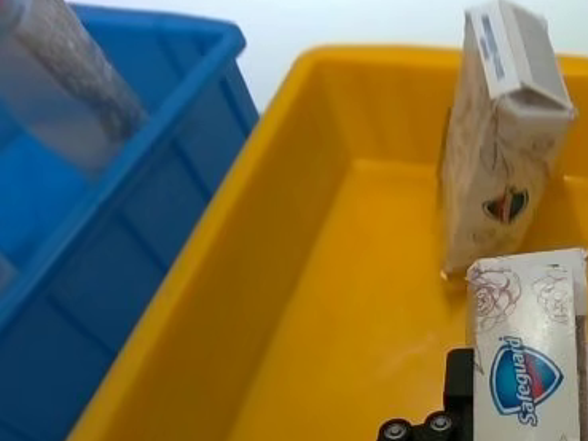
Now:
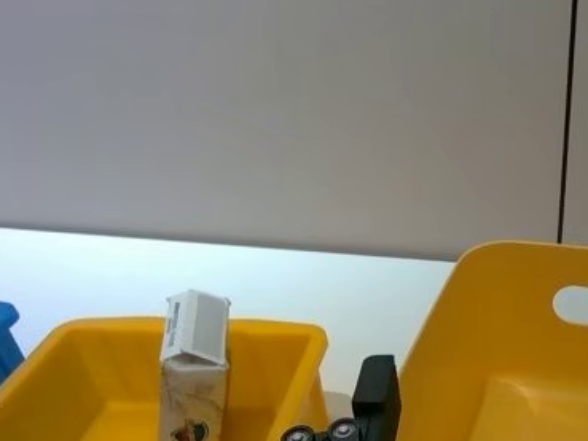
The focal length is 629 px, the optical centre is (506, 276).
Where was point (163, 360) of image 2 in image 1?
[496, 97]
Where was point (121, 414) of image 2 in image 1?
[373, 175]
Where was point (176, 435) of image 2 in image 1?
[489, 206]
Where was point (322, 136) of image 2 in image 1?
out of view
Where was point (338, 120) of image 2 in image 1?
out of view
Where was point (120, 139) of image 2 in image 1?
out of view
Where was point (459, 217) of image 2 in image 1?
out of view
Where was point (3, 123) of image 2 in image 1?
out of view
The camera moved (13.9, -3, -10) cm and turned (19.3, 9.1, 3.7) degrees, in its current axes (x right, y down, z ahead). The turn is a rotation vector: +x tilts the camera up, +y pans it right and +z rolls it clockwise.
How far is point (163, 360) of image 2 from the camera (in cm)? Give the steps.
Match in image 1: (496, 97)
Lens distortion: small
Without the rotation = (496, 97) rotated by (-19.3, -9.1, -3.7) degrees = (392, 317)
Parallax in x = 392 - 163 = 229 px
Pixels from centre = 392 - 506 = -114 px
Depth = (focal length * move right - pixels from centre * move ahead) / parallax = (629 * 13.9 - (-114) * (-10)) / 229 = (8743.1 - 1140) / 229 = 7603.1 / 229 = 33.2 cm
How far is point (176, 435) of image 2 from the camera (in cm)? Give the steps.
Match in image 1: (489, 206)
Lens distortion: small
Without the rotation = (489, 206) rotated by (-19.3, -9.1, -3.7) degrees = (388, 426)
Parallax in x = 388 - 176 = 212 px
Pixels from centre = 388 - 506 = -118 px
Depth = (focal length * move right - pixels from centre * move ahead) / parallax = (629 * 13.9 - (-118) * (-10)) / 212 = (8743.1 - 1180) / 212 = 7563.1 / 212 = 35.7 cm
